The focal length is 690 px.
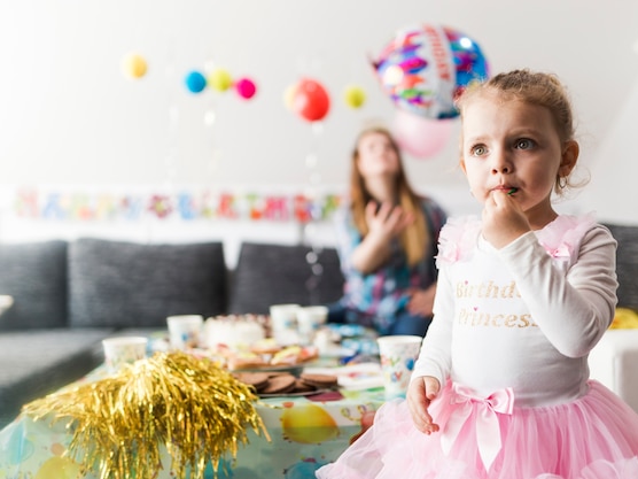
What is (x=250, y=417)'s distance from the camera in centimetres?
120

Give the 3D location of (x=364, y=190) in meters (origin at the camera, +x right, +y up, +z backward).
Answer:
(0.18, 0.19, -2.69)

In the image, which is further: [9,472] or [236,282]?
[236,282]

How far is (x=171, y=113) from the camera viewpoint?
330cm

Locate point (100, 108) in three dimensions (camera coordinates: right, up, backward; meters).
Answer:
(-1.04, 0.62, -3.28)

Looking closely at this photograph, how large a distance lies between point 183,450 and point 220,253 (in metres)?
1.99

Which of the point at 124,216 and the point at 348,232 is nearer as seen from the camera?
the point at 348,232

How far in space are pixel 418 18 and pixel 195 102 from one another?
110 cm

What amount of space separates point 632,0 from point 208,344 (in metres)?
2.40

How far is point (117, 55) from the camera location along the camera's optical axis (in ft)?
10.3

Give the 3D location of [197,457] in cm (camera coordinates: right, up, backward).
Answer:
(-21, -37, -118)

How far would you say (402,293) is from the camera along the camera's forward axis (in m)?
2.60

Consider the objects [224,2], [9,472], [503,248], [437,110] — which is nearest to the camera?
[503,248]

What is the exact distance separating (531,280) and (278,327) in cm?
124

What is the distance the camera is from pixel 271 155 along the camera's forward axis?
3425 millimetres

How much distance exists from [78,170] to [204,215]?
667 mm

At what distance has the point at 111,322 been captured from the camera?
9.76 feet

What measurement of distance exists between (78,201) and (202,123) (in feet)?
2.41

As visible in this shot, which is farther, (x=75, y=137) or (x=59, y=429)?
(x=75, y=137)

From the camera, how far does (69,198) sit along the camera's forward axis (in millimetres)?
3426

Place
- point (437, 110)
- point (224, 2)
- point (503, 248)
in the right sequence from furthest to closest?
point (224, 2), point (437, 110), point (503, 248)

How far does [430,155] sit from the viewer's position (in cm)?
282

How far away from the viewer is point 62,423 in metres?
1.21
